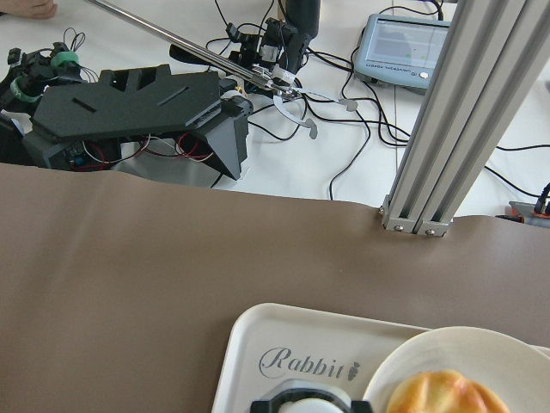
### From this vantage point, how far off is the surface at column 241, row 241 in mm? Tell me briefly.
Estimated at 427 mm.

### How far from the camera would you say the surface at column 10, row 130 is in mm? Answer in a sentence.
It's about 529 mm away.

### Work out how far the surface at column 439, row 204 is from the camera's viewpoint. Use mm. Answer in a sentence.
It's roughly 392 mm from the lens.

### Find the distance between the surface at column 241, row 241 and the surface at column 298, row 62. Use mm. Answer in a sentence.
I get 381 mm.

